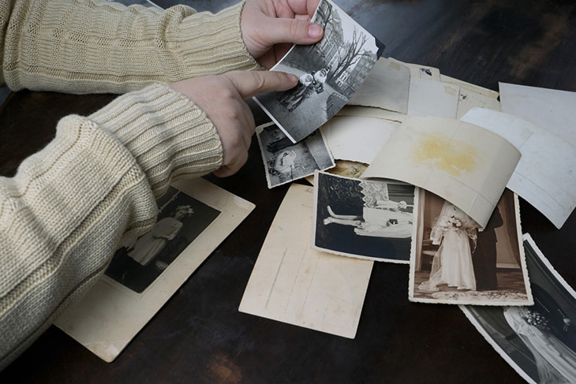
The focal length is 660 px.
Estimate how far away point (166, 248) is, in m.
0.505
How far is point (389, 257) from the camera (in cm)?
50.3
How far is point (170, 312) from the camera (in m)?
0.475
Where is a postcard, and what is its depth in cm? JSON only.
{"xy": [154, 266], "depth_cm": 49.6}
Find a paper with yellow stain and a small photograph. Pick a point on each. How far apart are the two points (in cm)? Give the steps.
Paper with yellow stain: pixel (449, 162), depth ≈ 52.2 cm
Small photograph: pixel (469, 255), depth ≈ 50.0 cm
Difference across the image ≈ 7.3 cm
Depth difference = 52.2 - 50.0 = 2.2 cm
Distance = √(difference across the image² + depth difference²) = √(7.3² + 2.2²) = 7.6 cm
